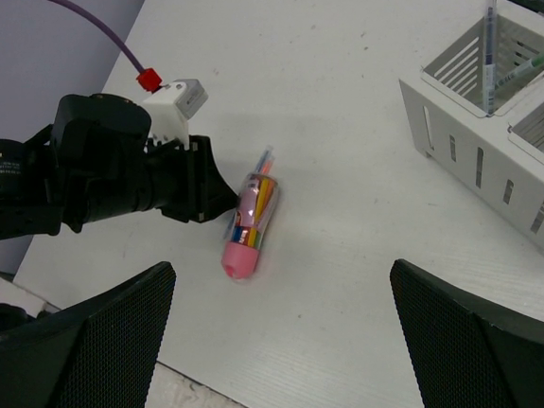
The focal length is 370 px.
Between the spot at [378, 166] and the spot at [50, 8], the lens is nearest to the spot at [378, 166].
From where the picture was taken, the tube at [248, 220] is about 18 inches away.
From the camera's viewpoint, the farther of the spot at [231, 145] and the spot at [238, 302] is the spot at [231, 145].
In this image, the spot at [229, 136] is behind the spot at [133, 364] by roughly 19 inches.
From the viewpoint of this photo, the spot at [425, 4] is 20 inches away.
